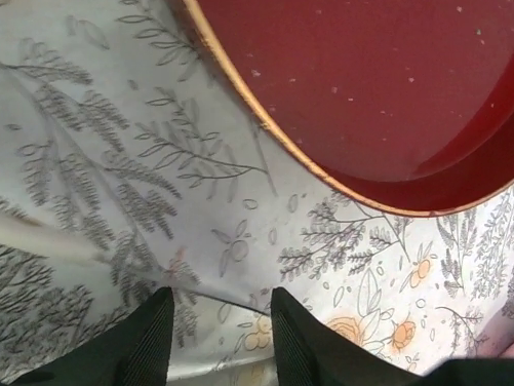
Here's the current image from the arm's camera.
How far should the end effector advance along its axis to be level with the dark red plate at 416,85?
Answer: Something like 9.0 cm.
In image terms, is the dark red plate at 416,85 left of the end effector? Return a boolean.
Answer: False
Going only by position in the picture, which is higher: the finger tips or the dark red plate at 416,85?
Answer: The dark red plate at 416,85 is higher in the picture.
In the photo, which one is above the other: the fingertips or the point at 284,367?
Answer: The fingertips appear above the point at 284,367 in the photo.
